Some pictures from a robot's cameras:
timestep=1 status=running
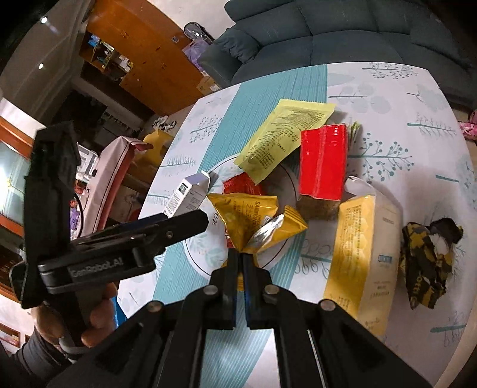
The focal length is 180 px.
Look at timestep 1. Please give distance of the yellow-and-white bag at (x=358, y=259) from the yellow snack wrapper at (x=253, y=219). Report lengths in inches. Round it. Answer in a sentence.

The yellow-and-white bag at (x=358, y=259) and the yellow snack wrapper at (x=253, y=219) are 3 inches apart.

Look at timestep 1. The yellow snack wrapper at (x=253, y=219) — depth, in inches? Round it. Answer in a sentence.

The estimated depth of the yellow snack wrapper at (x=253, y=219) from the camera is 5 inches.

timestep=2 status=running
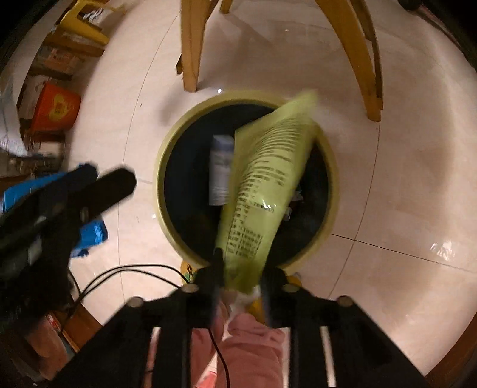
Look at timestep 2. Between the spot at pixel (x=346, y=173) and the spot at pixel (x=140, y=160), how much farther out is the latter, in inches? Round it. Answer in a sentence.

The spot at pixel (x=140, y=160) is more remote from the camera than the spot at pixel (x=346, y=173) by 6 inches.

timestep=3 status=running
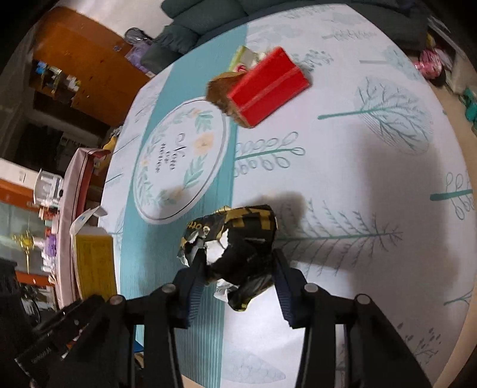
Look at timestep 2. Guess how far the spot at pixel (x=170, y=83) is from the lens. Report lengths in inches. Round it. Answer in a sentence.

The estimated depth of the spot at pixel (x=170, y=83) from the camera is 18 inches.

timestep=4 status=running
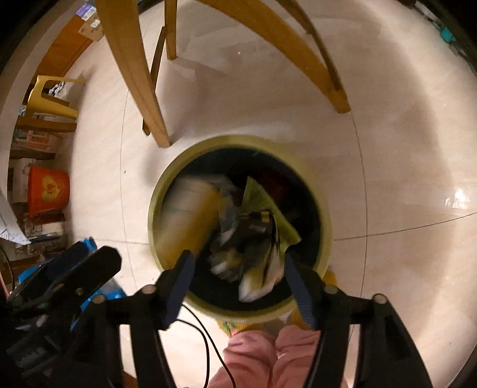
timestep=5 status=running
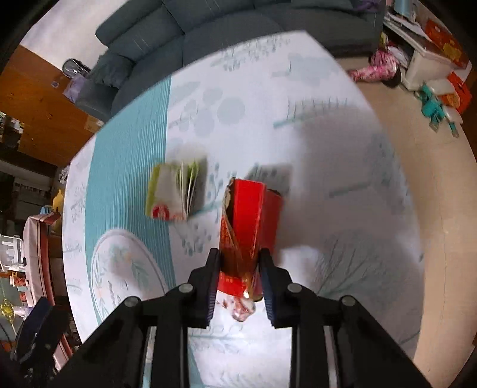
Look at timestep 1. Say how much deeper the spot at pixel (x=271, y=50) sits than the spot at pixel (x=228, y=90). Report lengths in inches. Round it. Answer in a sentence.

The extra depth of the spot at pixel (x=271, y=50) over the spot at pixel (x=228, y=90) is 22 inches.

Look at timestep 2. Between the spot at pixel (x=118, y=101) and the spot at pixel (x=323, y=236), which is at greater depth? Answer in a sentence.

From the camera's viewpoint, the farther of the spot at pixel (x=118, y=101) and the spot at pixel (x=323, y=236) is the spot at pixel (x=118, y=101).

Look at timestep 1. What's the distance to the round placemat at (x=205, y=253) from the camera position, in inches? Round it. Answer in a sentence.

The distance from the camera to the round placemat at (x=205, y=253) is 10 inches.

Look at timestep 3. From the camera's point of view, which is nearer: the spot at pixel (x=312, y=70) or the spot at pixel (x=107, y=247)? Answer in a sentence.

Of the spot at pixel (x=107, y=247) and the spot at pixel (x=312, y=70), the one nearer the lens is the spot at pixel (x=107, y=247).

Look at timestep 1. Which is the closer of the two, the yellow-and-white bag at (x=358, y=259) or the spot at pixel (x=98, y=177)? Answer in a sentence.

Between the yellow-and-white bag at (x=358, y=259) and the spot at pixel (x=98, y=177), the one closer to the camera is the yellow-and-white bag at (x=358, y=259).

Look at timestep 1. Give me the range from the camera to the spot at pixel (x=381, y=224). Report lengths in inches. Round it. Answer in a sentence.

The spot at pixel (x=381, y=224) has a depth from the camera of 4 inches.

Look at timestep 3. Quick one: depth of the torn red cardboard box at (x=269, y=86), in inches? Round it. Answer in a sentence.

The depth of the torn red cardboard box at (x=269, y=86) is 6 inches.

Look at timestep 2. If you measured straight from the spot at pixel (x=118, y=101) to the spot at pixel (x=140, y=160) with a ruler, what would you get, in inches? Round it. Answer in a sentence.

The spot at pixel (x=118, y=101) and the spot at pixel (x=140, y=160) sit about 13 inches from each other.

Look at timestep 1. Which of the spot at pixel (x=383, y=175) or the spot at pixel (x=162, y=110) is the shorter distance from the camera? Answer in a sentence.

Measured from the camera, the closer of the spot at pixel (x=383, y=175) and the spot at pixel (x=162, y=110) is the spot at pixel (x=383, y=175).

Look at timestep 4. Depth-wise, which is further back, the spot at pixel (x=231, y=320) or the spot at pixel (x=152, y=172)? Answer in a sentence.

Comparing how far the spot at pixel (x=231, y=320) and the spot at pixel (x=152, y=172) are from the camera, the farther is the spot at pixel (x=152, y=172).

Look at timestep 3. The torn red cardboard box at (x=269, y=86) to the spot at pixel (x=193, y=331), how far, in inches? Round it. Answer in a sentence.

Measured in 3D, the distance from the torn red cardboard box at (x=269, y=86) to the spot at pixel (x=193, y=331) is 10 inches.

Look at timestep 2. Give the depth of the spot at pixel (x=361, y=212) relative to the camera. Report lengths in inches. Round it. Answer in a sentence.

From where the picture was taken, the spot at pixel (x=361, y=212) is about 15 inches away.

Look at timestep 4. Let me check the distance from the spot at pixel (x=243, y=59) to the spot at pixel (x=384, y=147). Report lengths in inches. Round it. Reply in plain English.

Straight-line distance, the spot at pixel (x=243, y=59) to the spot at pixel (x=384, y=147): 19 inches.

